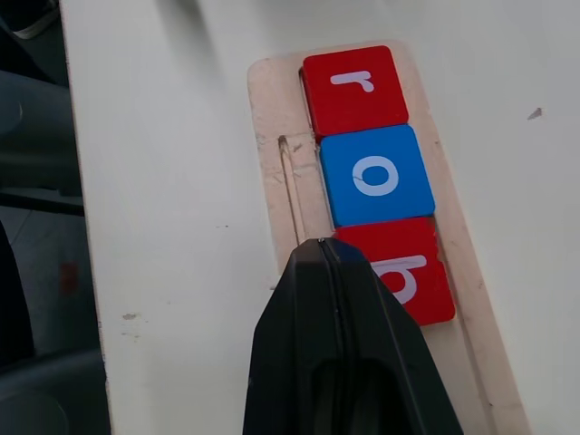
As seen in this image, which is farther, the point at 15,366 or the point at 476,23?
the point at 15,366

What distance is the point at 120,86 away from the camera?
0.132 meters

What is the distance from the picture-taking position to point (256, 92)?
0.404 feet

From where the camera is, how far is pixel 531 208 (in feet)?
0.392

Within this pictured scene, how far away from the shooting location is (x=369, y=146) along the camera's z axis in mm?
112

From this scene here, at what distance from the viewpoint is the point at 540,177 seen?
122 millimetres

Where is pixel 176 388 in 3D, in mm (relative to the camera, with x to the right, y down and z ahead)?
(-33, 51, 107)

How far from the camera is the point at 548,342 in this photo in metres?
0.109

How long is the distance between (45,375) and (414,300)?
0.237 metres

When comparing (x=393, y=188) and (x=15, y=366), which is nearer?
(x=393, y=188)

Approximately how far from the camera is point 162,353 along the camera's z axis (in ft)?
0.361

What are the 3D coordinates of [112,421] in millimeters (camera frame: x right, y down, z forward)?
(-51, 60, 105)

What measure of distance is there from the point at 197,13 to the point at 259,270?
0.336 ft

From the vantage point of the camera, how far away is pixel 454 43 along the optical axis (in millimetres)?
134

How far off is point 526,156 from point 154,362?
141mm

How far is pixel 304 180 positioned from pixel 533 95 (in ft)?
0.298

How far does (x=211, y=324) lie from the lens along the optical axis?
11.2cm

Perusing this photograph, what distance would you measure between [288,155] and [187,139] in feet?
0.122

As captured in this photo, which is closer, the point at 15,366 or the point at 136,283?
the point at 136,283

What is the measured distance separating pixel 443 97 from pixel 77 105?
133 millimetres

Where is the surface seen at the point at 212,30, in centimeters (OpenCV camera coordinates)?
(-2.8, -7.2, 13.6)
